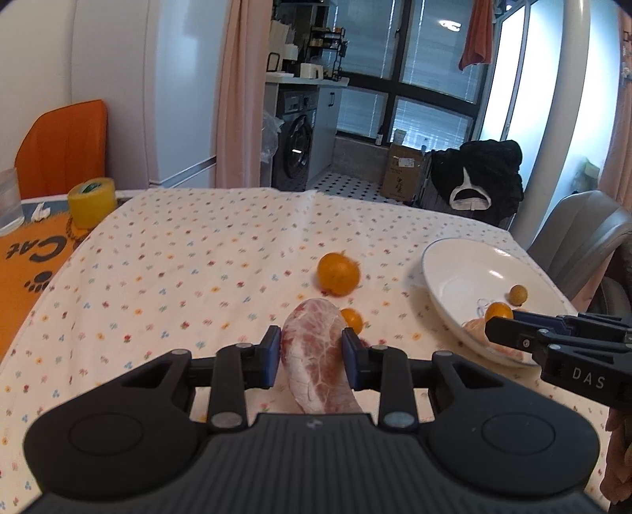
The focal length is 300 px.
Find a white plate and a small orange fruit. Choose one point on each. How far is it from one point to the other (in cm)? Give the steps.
White plate: at (466, 275), depth ≈ 33.5 cm
Small orange fruit: at (339, 273), depth ≈ 28.1 cm
Offset across the image ≈ 16.8 cm
Depth offset = 33.5 − 28.1 = 5.4 cm
Distance = √(offset across the image² + depth offset²) = √(16.8² + 5.4²) = 17.6 cm
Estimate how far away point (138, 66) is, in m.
0.618
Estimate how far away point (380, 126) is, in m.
2.549
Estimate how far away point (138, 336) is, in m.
0.219
